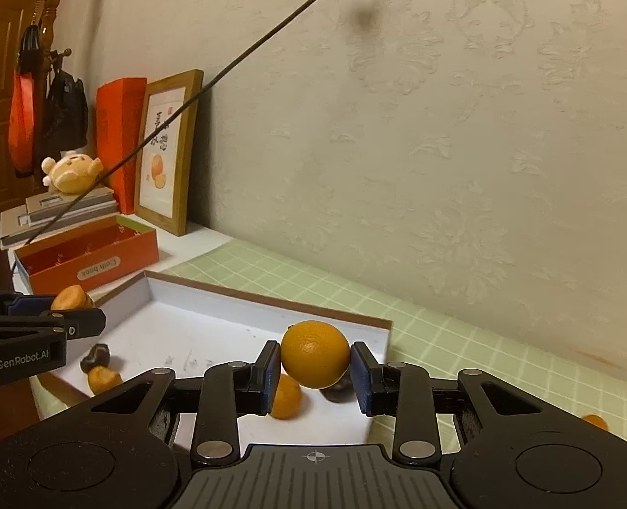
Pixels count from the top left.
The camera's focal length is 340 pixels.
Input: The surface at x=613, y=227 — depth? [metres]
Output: approx. 0.289 metres
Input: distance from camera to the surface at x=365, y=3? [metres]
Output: approx. 0.397 metres
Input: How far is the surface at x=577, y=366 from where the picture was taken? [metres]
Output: approx. 0.323 metres
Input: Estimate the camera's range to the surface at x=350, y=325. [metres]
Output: approx. 0.363 metres
